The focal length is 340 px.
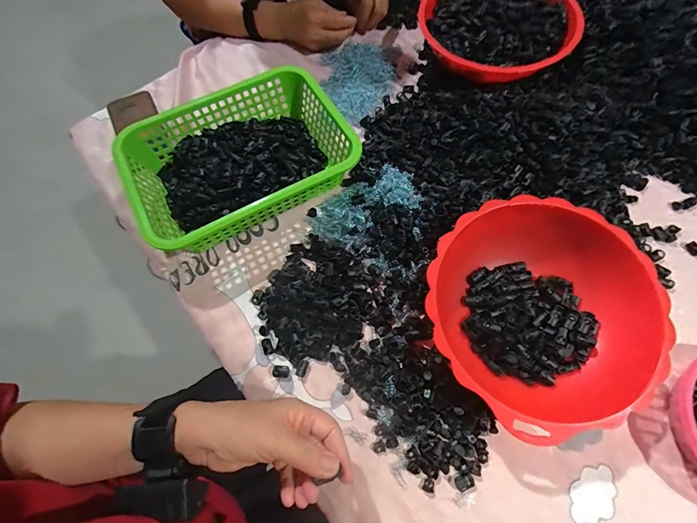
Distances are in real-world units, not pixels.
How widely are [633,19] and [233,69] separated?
0.661 meters

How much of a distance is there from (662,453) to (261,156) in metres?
0.600

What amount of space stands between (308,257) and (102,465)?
300mm

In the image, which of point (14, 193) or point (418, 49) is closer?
point (418, 49)

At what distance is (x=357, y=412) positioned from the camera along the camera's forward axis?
401 mm

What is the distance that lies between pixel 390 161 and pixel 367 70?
20.1 cm

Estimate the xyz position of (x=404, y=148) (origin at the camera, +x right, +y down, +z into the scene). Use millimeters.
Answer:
(85, -172, 524)

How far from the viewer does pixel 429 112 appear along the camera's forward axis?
0.545 m

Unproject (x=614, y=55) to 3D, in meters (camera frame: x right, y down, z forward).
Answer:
(0.414, -0.321, 0.535)

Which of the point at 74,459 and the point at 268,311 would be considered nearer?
the point at 74,459

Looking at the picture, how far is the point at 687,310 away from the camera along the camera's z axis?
443 mm

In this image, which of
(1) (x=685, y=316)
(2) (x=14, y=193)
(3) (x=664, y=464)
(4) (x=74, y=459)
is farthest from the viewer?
(2) (x=14, y=193)

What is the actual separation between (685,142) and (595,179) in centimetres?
15.6

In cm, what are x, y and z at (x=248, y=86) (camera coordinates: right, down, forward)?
(-14.5, -25.5, 50.0)

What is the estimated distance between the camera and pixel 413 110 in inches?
21.83

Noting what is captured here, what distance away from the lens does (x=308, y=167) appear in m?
0.518

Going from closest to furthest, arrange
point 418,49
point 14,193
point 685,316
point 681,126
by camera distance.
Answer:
point 685,316
point 681,126
point 418,49
point 14,193

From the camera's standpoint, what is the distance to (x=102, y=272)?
48.03 inches

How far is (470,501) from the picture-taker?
36.3 cm

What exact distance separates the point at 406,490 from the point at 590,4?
2.593 feet

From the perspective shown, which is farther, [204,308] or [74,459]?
[204,308]

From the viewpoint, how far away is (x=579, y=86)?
1.740ft

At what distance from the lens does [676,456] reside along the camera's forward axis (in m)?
0.375
